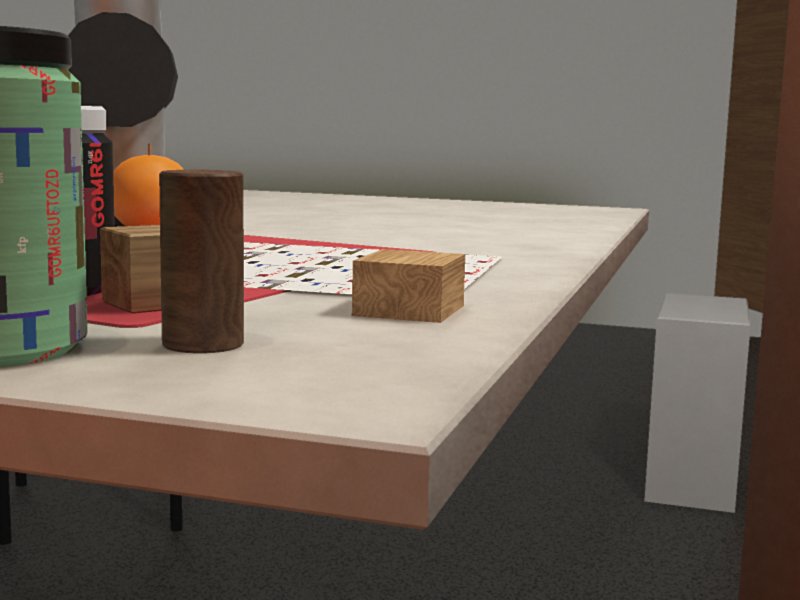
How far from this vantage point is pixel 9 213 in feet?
1.35

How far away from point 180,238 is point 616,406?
10.777 ft

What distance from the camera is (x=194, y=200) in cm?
44.7

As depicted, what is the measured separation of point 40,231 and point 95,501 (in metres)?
2.33

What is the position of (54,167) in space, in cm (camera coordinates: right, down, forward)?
(-14.2, -5.4, 42.5)

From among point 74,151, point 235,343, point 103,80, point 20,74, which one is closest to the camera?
point 20,74

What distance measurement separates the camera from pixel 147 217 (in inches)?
34.59

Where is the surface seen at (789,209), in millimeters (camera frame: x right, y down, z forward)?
(360, -84, 957)

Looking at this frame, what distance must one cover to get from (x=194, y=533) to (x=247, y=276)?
187.9 centimetres

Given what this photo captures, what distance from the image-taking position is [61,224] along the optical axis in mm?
432

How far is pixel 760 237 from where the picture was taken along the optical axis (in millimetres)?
5482

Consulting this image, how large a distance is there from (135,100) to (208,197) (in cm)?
52.8

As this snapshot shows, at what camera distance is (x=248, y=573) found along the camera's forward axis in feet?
7.28

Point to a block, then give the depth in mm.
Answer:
(408,285), 544 mm

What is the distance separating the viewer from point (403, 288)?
1.787ft

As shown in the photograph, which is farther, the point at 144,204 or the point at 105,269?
the point at 144,204

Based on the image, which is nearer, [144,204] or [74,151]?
[74,151]

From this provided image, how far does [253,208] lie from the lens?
118.2 centimetres
